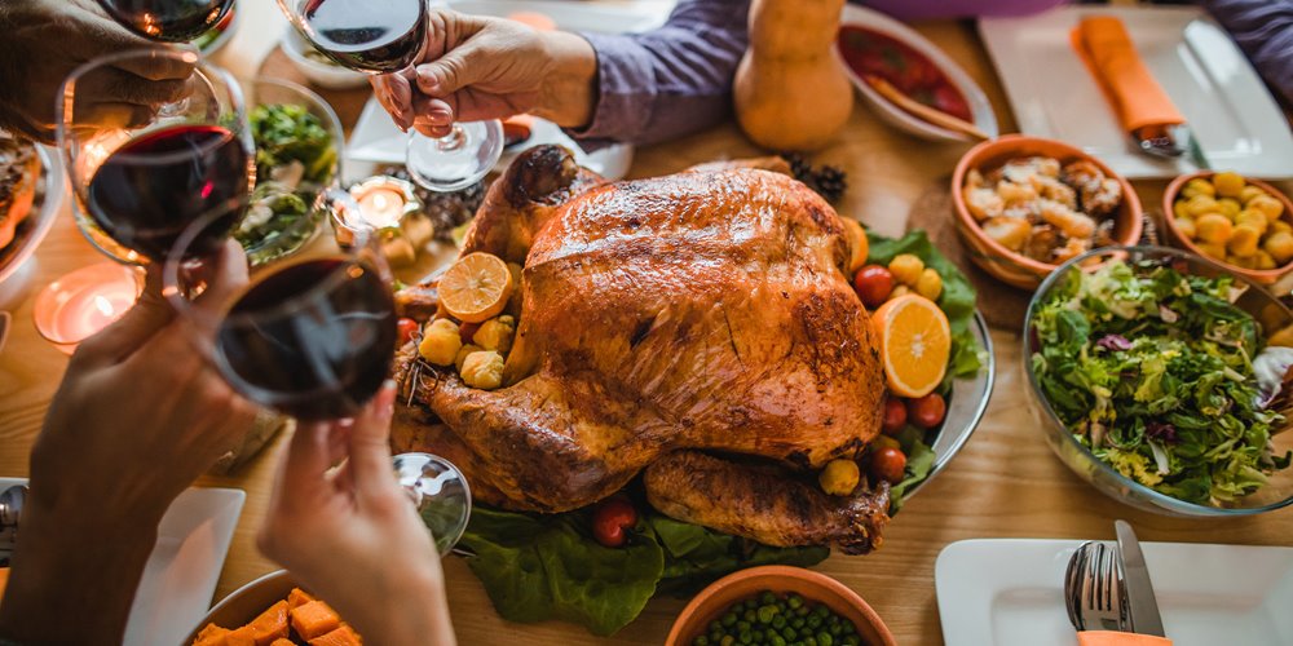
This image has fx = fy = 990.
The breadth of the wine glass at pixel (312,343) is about 0.085 m.
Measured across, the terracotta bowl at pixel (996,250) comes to 0.148 m.
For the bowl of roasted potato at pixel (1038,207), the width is 0.154 m.
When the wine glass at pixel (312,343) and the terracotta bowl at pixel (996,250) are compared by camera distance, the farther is the terracotta bowl.
